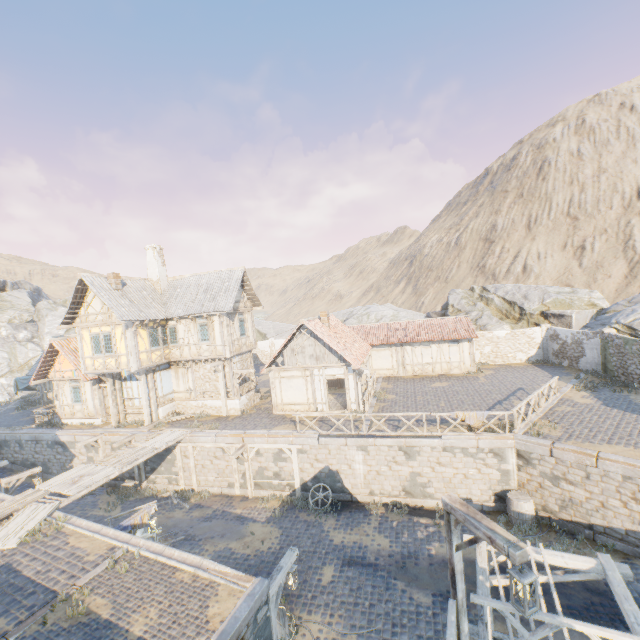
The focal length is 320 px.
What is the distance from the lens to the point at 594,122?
65.4 m

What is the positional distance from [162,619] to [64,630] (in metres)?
2.23

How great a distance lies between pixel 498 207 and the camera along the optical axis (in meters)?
67.8

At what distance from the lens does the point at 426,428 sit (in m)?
16.3

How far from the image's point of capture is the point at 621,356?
19953mm

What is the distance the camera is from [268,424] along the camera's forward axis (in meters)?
19.2

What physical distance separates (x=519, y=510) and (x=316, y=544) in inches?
337

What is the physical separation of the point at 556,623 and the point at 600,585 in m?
8.25

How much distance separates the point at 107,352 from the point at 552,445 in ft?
78.0

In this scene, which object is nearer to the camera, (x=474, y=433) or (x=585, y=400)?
(x=474, y=433)

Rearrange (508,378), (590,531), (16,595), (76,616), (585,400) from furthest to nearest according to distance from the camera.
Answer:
(508,378) → (585,400) → (590,531) → (16,595) → (76,616)

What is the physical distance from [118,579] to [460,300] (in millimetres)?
36695

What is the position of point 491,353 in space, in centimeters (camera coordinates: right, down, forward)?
(1537, 300, 2867)

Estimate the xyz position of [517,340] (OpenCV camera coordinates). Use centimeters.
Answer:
(1733, 180, 2808)

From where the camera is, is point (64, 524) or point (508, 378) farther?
point (508, 378)

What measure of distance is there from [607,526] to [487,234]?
62.0m

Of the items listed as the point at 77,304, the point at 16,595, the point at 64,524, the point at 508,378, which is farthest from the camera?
the point at 508,378

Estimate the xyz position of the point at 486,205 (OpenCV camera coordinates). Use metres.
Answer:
(37.76, -25.96, 72.56)

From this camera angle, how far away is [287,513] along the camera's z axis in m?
15.8

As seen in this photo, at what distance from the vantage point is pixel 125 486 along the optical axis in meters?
19.9

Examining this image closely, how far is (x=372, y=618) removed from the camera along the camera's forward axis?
33.3 feet

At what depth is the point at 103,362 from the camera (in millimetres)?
19859

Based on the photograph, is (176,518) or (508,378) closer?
(176,518)
